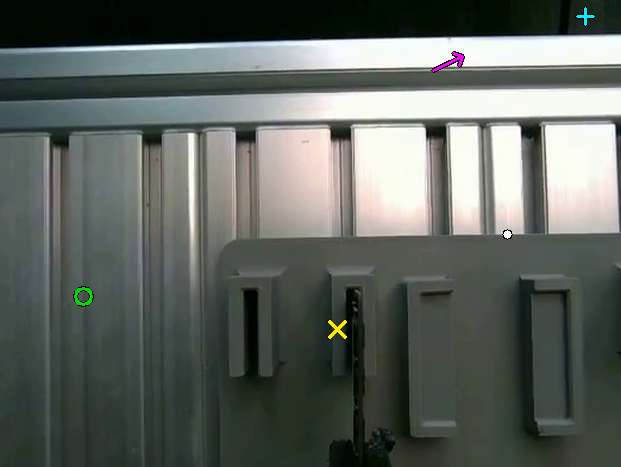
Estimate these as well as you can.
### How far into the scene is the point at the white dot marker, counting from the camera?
About 18.7 centimeters

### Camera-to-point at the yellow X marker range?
About 17.1 centimeters

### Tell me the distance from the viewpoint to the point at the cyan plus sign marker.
About 102.6 centimeters

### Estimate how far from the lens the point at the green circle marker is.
About 19.6 centimeters

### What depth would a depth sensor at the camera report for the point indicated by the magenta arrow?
About 19.8 centimeters

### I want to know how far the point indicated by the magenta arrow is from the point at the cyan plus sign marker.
About 106.6 centimeters

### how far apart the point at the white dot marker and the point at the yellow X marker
About 7.9 centimeters

